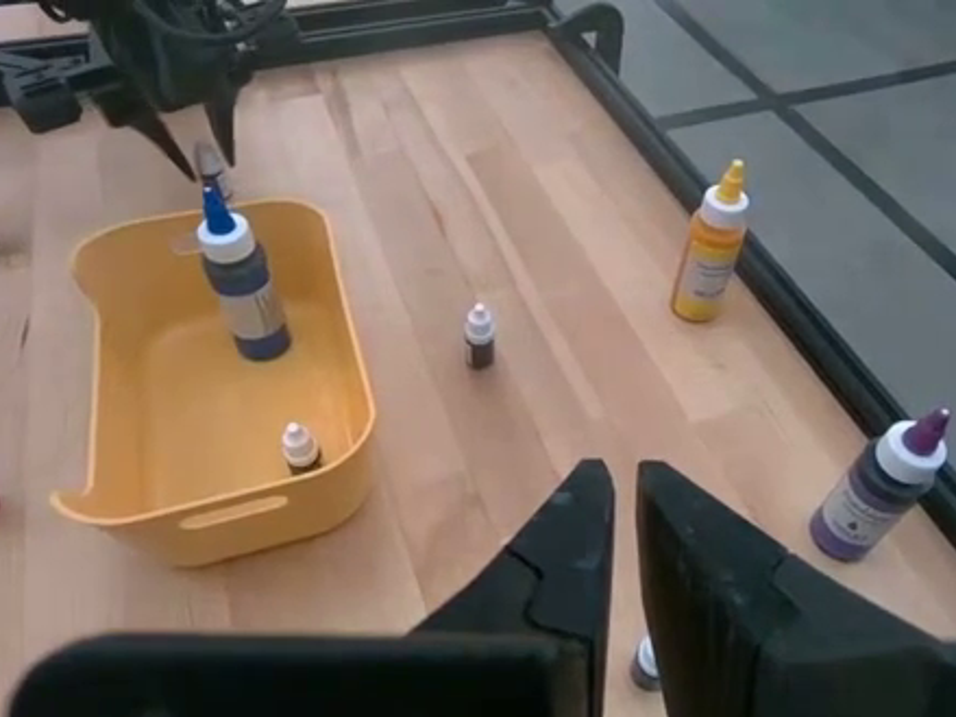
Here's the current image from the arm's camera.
<question>Which side of the photo is the yellow bottle at (717, 221) on, left or right?
[1] left [2] right</question>
<answer>2</answer>
<question>Would lifting the yellow bottle at (717, 221) straight up in the picture leave it on the right side of the image?
[1] yes [2] no</question>
<answer>1</answer>
